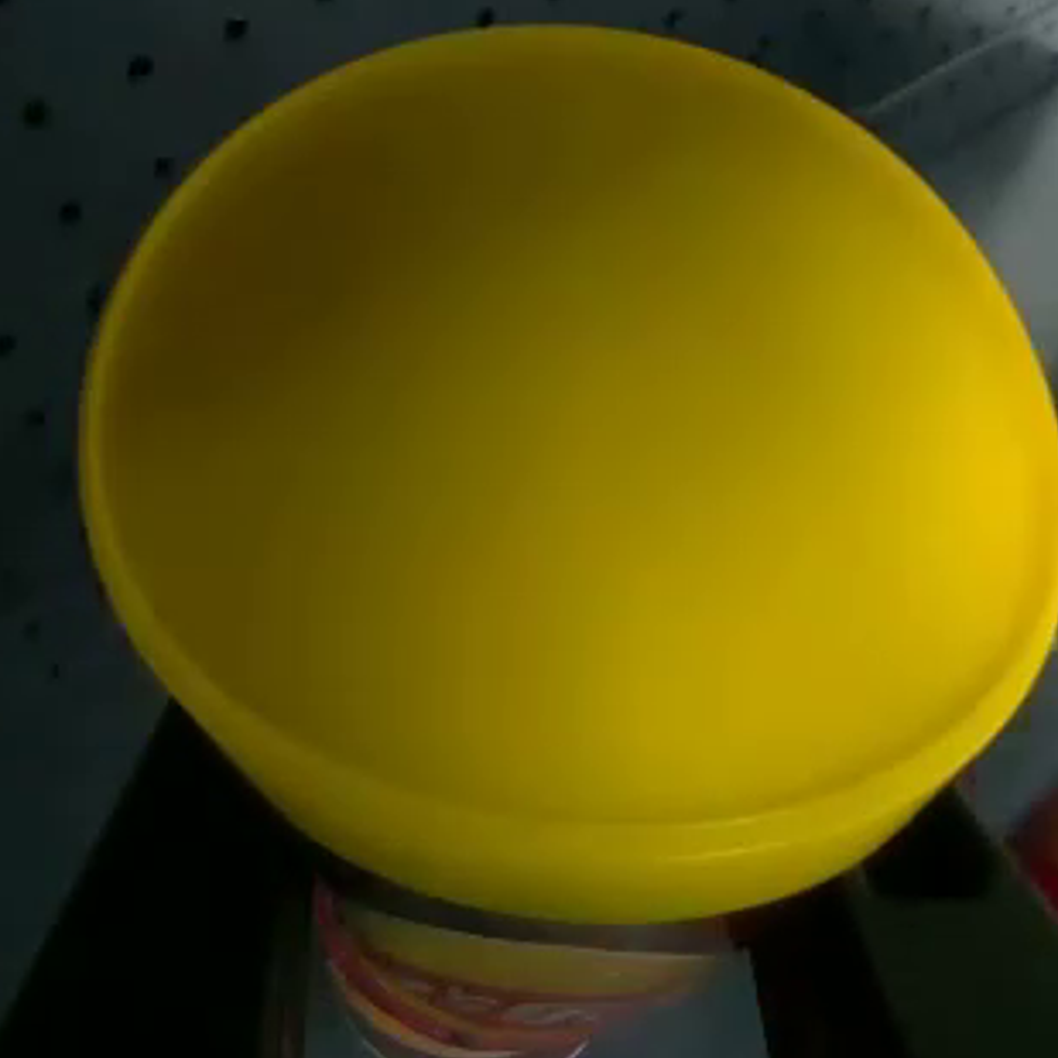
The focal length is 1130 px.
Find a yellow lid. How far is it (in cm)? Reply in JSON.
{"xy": [570, 481], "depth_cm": 7.1}
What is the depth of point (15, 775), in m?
0.358
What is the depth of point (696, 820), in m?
0.062
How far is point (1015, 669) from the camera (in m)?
0.067
